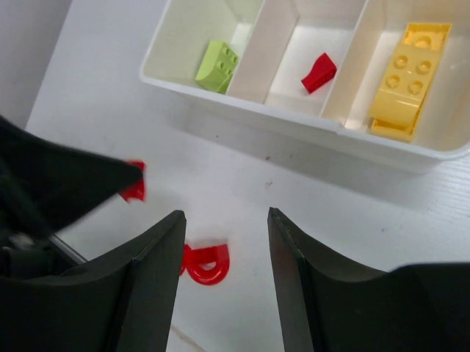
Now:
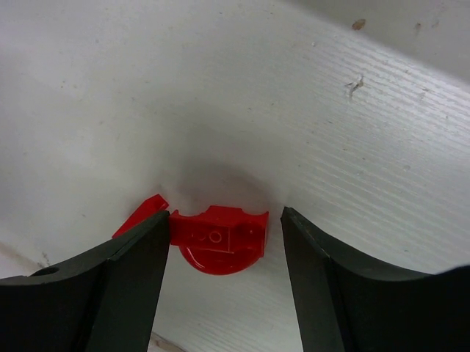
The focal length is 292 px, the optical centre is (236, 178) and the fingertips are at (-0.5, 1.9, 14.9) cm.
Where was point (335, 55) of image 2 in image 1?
[258, 171]
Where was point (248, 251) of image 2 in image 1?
[223, 265]
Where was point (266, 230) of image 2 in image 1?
[229, 253]
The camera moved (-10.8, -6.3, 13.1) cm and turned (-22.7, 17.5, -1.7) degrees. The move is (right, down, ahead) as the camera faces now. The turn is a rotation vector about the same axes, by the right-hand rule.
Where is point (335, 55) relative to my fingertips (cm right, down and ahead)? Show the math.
Same point in image 1: (258, 171)
Lens distortion: small
Without the rotation = (258, 171) rotated by (22.7, -17.5, 1.7) degrees = (166, 44)
Disparity in x = 166 − 335 = -169 px
Pixels from centre = 166 − 236 = -70 px
Depth = (focal length × move right − pixels from centre × move ahead) / disparity = (292 × (-10.8) − (-70) × 13.1) / (-169) = (-3153.6 − (-917)) / (-169) = -2236.6 / (-169) = 13.2 cm
Right of the camera = (x − centre x) × depth / focal length = (335 − 236) × 13.2 / 292 = 4.5 cm
Down from the camera = (y − centre y) × depth / focal length = (55 − 178) × 13.2 / 292 = -5.6 cm
From the fingertips = (right, down, depth) − fingertips = (4.5, -5.6, 13.2) − (-0.5, 1.9, 14.9) = (5.0, -7.5, -1.7) cm
Would closing now pinch that exact spot? no
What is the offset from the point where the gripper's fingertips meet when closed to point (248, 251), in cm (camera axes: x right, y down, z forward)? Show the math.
Same point in image 1: (223, 265)
Lens distortion: small
Without the rotation = (223, 265) rotated by (22.7, -17.5, 1.7) degrees = (130, 146)
Disparity in x = 130 − 248 = -118 px
Pixels from centre = 130 − 236 = -106 px
Depth = (focal length × move right − pixels from centre × move ahead) / disparity = (292 × (-10.8) − (-106) × 13.1) / (-118) = (-3153.6 − (-1388.6)) / (-118) = -1765 / (-118) = 15.0 cm
Right of the camera = (x − centre x) × depth / focal length = (248 − 236) × 15.0 / 292 = 0.6 cm
Down from the camera = (y − centre y) × depth / focal length = (251 − 178) × 15.0 / 292 = 3.8 cm
From the fingertips = (right, down, depth) − fingertips = (0.6, 3.8, 15.0) − (-0.5, 1.9, 14.9) = (1.1, 1.9, 0.1) cm
Would closing now pinch that exact spot? maybe
